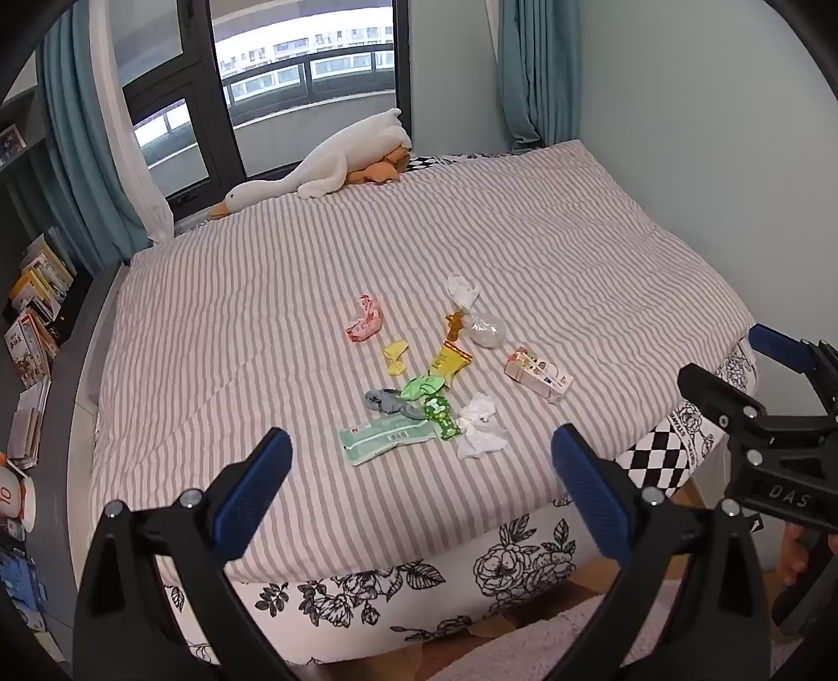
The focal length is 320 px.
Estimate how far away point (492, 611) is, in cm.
36.9
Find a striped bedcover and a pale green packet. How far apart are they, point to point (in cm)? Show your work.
Striped bedcover: at (231, 343), depth ≈ 63.9 cm
Pale green packet: at (362, 443), depth ≈ 49.9 cm
Gap across the image ≈ 37.0 cm
Depth gap = 63.9 − 49.9 = 14.0 cm
Total distance = √(gap across the image² + depth gap²) = √(37.0² + 14.0²) = 39.6 cm
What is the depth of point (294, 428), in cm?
52.7
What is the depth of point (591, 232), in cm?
85.9
